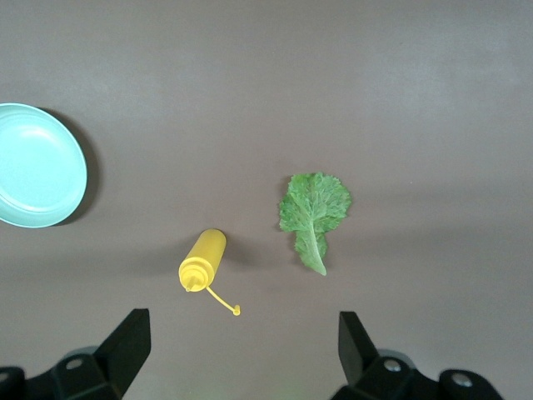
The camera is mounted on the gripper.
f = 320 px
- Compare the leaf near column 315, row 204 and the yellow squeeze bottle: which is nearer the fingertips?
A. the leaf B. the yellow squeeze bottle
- B
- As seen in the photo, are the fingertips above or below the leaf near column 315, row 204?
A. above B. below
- B
